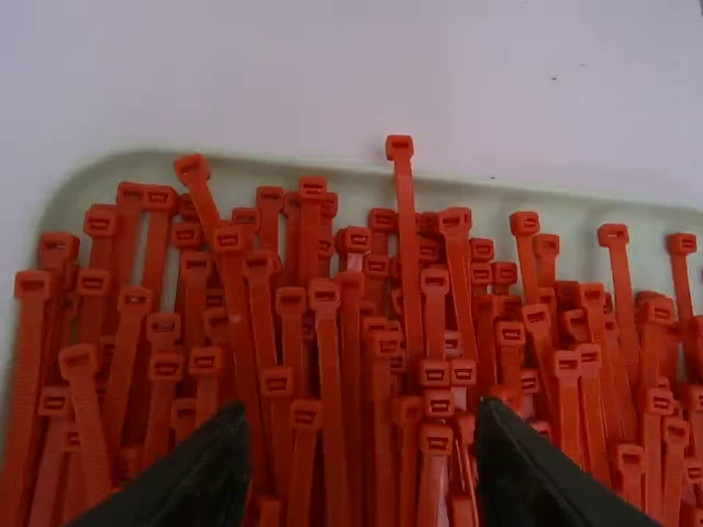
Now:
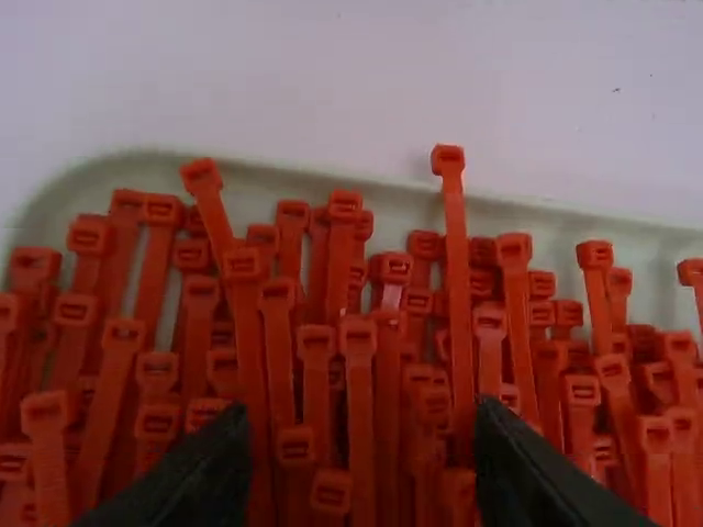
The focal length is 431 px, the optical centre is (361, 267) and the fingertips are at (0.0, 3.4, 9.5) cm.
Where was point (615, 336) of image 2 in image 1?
[542, 290]
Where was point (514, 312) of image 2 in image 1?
[456, 273]
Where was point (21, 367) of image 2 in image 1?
[55, 328]
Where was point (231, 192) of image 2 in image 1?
[217, 181]
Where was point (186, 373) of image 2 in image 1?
[187, 330]
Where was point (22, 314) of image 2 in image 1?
[53, 286]
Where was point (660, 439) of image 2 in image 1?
[569, 368]
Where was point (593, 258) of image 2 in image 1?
[521, 226]
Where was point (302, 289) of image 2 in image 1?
[280, 259]
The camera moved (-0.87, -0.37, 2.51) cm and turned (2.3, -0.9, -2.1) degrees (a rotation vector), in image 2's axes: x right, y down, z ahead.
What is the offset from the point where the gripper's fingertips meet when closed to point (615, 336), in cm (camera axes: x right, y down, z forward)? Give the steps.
In image 1: (542, 290)
Lens distortion: small
Without the rotation = (542, 290) rotated by (-2.3, 0.9, 2.1) degrees = (549, 314)
Disparity in x = 549 - 615 = -66 px
Pixels from centre = 549 - 361 = 188 px
Depth = (focal length · move right - pixels from centre · move ahead) / disparity = (431 · (-0.87) - 188 · 2.51) / (-66) = (-374.97 - 471.88) / (-66) = -846.85 / (-66) = 12.8 cm
Right of the camera ≈ 7.7 cm
Down from the camera ≈ 2.1 cm
From the fingertips = (right, down, depth) - fingertips = (7.7, 2.1, 12.8) - (0.0, 3.4, 9.5) = (7.7, -1.3, 3.3) cm
Between the fingers? no
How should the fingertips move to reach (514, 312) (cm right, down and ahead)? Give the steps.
In image 1: (456, 273)
Lens distortion: small
Without the rotation = (456, 273) rotated by (-2.3, 0.9, 2.1) degrees = (463, 294)
Disparity in x = 463 - 514 = -51 px
Pixels from centre = 463 - 361 = 102 px
Depth = (focal length · move right - pixels from centre · move ahead) / disparity = (431 · (-0.87) - 102 · 2.51) / (-51) = (-374.97 - 256.02) / (-51) = -630.99 / (-51) = 12.4 cm
Right of the camera = (x - centre x) · depth / focal length = (514 - 361) · 12.4 / 431 = 4.4 cm
Down from the camera = (y - centre y) · depth / focal length = (312 - 267) · 12.4 / 431 = 1.3 cm
From the fingertips = (right, down, depth) - fingertips = (4.4, 1.3, 12.4) - (0.0, 3.4, 9.5) = (4.4, -2.1, 2.9) cm
Between the fingers? no
